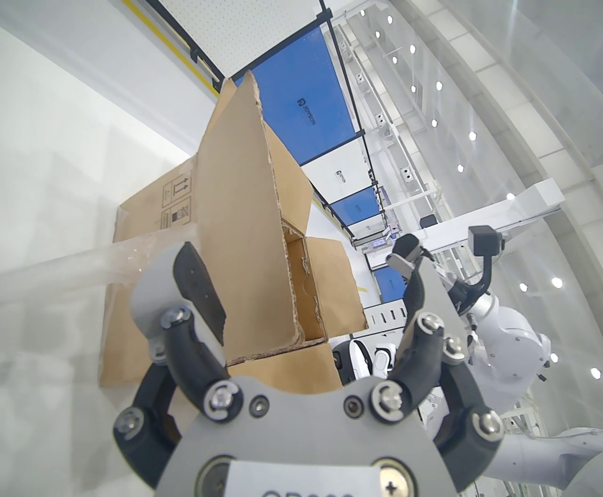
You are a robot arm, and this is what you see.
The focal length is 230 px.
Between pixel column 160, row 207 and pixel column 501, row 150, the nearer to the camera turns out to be pixel column 160, row 207.
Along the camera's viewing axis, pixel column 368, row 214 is 4.94 m out.
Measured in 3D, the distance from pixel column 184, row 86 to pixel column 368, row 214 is 4.07 m.
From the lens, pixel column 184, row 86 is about 1.61 m away.
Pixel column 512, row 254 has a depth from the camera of 5.95 m.
